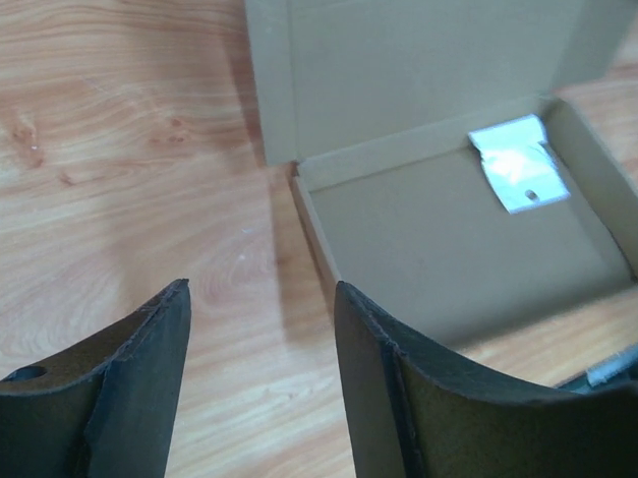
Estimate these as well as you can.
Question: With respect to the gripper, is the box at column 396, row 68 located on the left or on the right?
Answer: right

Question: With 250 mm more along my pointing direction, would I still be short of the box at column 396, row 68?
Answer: no

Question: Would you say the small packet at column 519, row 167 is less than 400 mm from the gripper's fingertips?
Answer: yes

